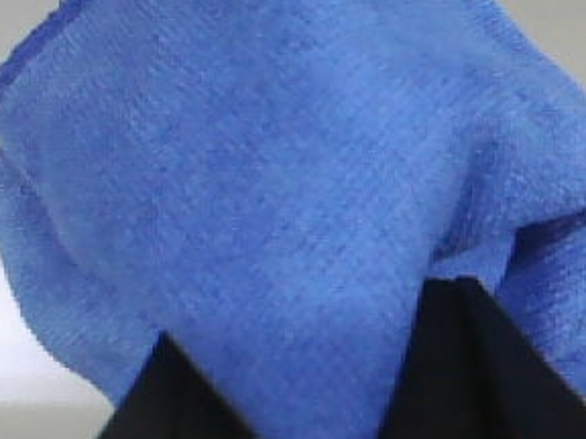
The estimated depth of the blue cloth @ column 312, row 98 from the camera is 10.9 cm.
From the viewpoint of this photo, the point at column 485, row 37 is 12.6 cm away.
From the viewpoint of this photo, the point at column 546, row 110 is 12.3 cm away.
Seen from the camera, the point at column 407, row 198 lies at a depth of 10.7 cm.
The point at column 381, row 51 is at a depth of 11.3 cm.
